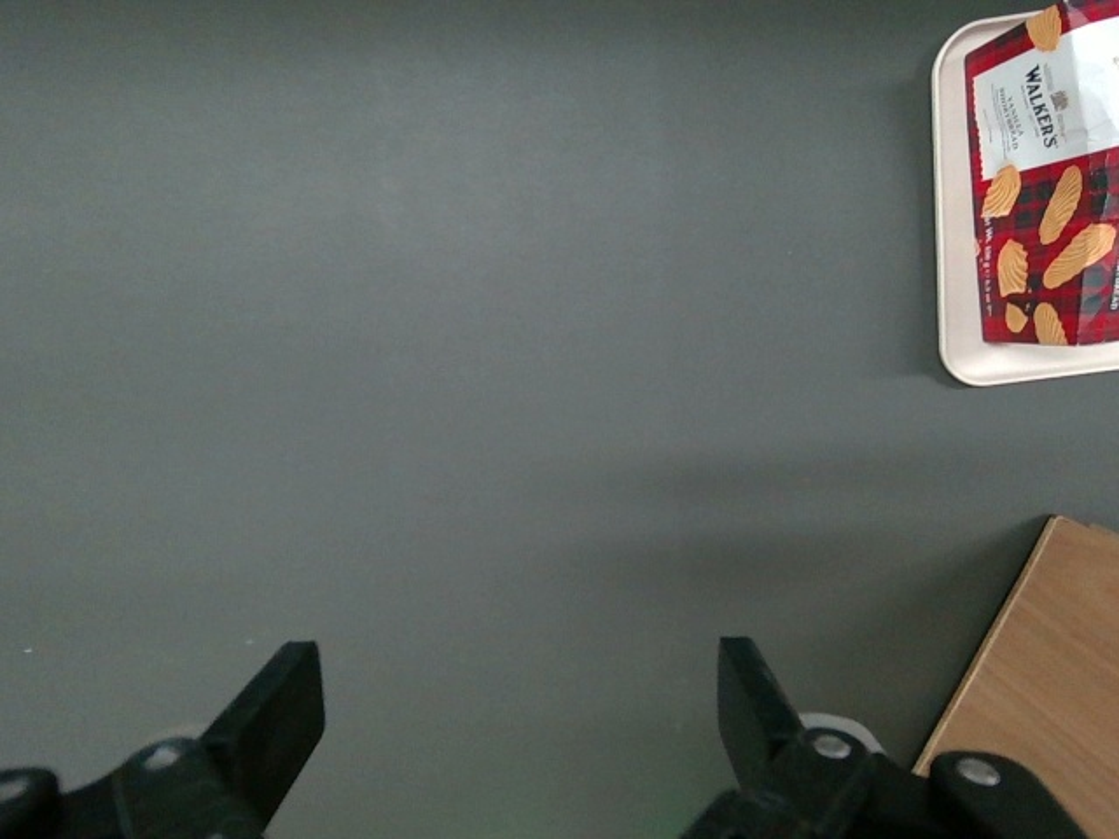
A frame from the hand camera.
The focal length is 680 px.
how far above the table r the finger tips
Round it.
The drop is 39 cm.
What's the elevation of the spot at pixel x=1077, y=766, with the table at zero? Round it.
It's 11 cm up.
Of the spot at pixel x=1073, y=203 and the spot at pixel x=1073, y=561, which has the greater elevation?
It's the spot at pixel x=1073, y=203.
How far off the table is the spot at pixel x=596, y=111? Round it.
It's 0 cm up.
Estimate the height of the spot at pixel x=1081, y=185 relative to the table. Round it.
Its height is 9 cm.
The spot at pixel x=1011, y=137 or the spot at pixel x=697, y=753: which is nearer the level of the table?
It's the spot at pixel x=697, y=753.
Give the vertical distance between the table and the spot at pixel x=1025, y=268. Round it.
It's 5 cm up.
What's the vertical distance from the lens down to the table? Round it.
It's 54 cm up.
